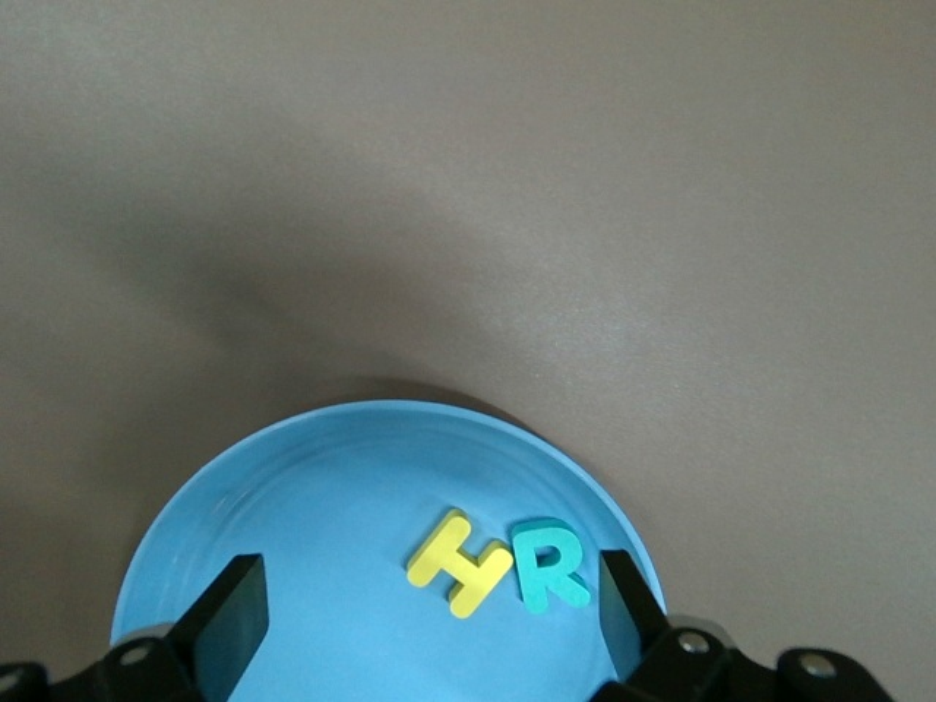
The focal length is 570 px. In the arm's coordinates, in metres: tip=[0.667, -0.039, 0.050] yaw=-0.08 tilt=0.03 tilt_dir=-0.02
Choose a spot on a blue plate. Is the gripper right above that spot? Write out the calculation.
Blue plate: pixel (337, 490)
Spot straight below the gripper: (437, 496)
Gap right in the image ≈ -0.037 m
Gap up in the image ≈ 0.004 m
Image right, in the arm's axes = (cos(yaw), sin(yaw)) = (cos(-0.08), sin(-0.08)) = (0.997, -0.080)
Image up, in the arm's axes = (-sin(yaw), cos(yaw)) = (0.080, 0.997)
Move = gap right × image right + gap up × image up = -0.037 × (0.997, -0.080) + 0.004 × (0.080, 0.997) = (-0.037, 0.007) m
Goal = tip + move = (0.667, -0.039) + (-0.037, 0.007) = (0.630, -0.032) m
Length of the move = √((-0.037)² + 0.007²) = 0.038 m
Lined up (within 0.02 m)? 0.038 ≥ 0.02, so no
